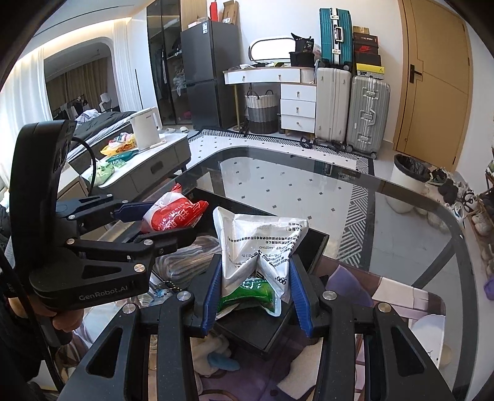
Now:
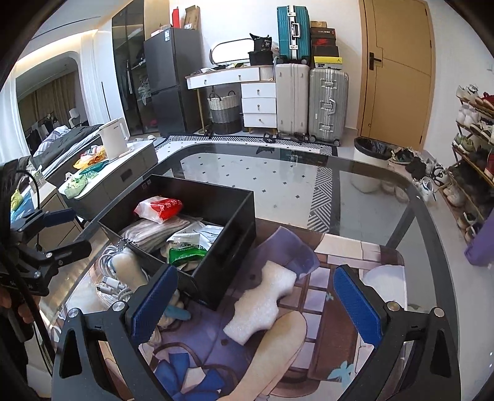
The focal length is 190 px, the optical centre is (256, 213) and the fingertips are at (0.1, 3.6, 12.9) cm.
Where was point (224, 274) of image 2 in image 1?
[280, 322]
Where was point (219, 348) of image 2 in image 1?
[267, 397]
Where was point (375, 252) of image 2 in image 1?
[424, 300]
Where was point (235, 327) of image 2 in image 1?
[290, 383]
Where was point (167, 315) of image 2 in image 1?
[212, 365]
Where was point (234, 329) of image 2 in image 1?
[289, 385]
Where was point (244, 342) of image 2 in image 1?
[298, 396]
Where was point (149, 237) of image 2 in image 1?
[188, 271]
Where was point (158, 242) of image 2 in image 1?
[199, 275]
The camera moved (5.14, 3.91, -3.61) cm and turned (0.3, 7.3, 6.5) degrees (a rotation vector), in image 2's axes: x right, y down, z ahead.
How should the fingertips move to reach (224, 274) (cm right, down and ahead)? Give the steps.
In image 1: (280, 322)
Lens distortion: too large to triangulate
Estimated depth: about 18.4 cm
Right of the camera: about -3.2 cm
Down from the camera: about 6.2 cm
From the fingertips = (right, down, depth) - fingertips = (-3.2, 6.2, 18.4) - (0.1, 3.6, 12.9) = (-3.3, 2.6, 5.5) cm
Between the fingers? no
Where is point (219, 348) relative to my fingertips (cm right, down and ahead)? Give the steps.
In image 1: (267, 397)
Lens distortion: too large to triangulate
Estimated depth: about 14.8 cm
Right of the camera: about -3.6 cm
Down from the camera: about 13.1 cm
From the fingertips = (right, down, depth) - fingertips = (-3.6, 13.1, 14.8) - (0.1, 3.6, 12.9) = (-3.7, 9.5, 1.9) cm
Between the fingers? no
